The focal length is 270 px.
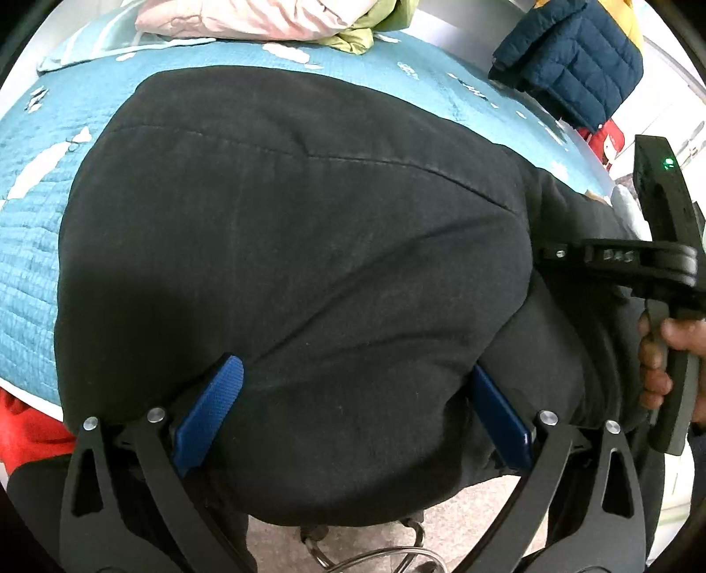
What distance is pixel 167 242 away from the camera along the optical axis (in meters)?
0.079

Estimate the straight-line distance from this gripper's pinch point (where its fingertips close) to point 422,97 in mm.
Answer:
460

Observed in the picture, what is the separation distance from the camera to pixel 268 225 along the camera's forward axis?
9.4 centimetres

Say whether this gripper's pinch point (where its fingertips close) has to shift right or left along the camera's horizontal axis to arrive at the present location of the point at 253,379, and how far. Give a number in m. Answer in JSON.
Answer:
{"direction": "left", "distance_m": 0.039}

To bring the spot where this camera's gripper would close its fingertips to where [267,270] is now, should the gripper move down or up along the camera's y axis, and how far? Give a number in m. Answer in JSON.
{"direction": "up", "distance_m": 0.040}

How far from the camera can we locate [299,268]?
3.85 inches

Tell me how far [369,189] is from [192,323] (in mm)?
84

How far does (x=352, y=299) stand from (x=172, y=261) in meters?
0.069

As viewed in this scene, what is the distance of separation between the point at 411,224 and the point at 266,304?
0.066 m

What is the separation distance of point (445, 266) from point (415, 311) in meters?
0.023

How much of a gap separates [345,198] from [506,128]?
24.93 inches

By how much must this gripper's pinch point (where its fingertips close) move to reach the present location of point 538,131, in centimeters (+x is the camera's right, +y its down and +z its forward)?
(63.6, -56.0, 52.1)

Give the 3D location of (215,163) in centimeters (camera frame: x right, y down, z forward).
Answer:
(-5.3, -4.7, 8.7)

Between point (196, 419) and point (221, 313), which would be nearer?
point (196, 419)

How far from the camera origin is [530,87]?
0.638 metres

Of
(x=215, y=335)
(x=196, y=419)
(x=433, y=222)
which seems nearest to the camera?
(x=196, y=419)

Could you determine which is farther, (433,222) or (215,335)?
(433,222)

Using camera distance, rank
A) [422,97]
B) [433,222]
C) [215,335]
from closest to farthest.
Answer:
[215,335], [433,222], [422,97]

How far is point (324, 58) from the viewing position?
340mm

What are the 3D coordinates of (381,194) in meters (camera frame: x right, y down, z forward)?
(0.011, -0.036, 0.104)

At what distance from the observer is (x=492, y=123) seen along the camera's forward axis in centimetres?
45.9

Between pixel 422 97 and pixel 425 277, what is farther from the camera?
pixel 422 97

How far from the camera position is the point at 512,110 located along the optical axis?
0.619 meters

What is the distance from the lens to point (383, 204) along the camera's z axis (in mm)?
104

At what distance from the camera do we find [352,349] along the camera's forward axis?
0.339 feet

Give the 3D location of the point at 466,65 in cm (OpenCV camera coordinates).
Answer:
(44.7, -86.9, 73.3)

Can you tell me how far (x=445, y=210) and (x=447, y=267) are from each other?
26 mm
